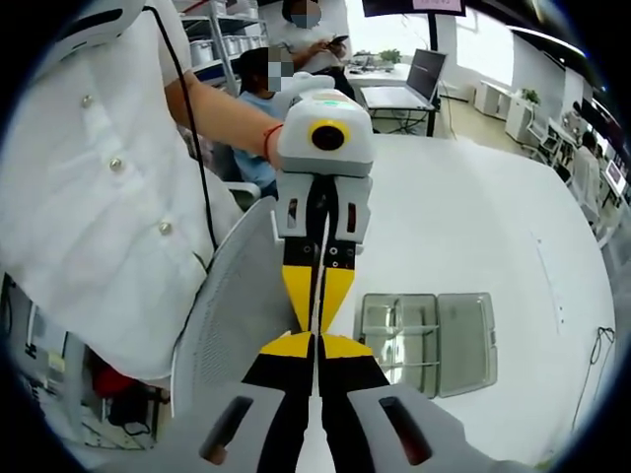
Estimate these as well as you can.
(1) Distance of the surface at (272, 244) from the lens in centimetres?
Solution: 32.1 centimeters
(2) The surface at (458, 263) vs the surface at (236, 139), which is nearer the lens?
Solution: The surface at (236, 139)
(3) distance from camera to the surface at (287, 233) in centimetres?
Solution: 15.2 centimeters
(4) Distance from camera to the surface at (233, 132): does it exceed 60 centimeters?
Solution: No
